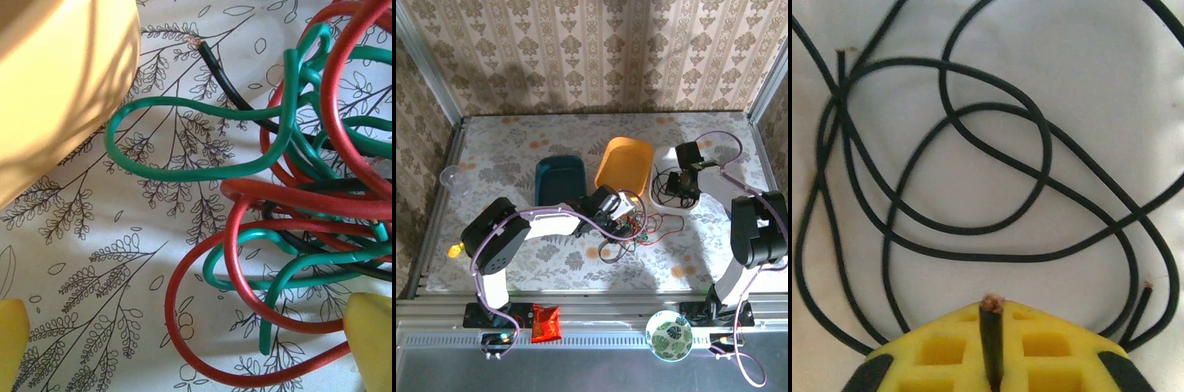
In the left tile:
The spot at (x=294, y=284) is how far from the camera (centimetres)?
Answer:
10.4 cm
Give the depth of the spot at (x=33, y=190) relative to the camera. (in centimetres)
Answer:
11.6 cm
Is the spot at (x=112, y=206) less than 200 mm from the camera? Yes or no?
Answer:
Yes
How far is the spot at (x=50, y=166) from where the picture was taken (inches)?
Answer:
4.4 in
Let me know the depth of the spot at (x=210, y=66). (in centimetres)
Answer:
11.9 cm
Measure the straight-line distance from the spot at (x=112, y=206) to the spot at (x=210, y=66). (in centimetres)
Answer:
6.3 cm
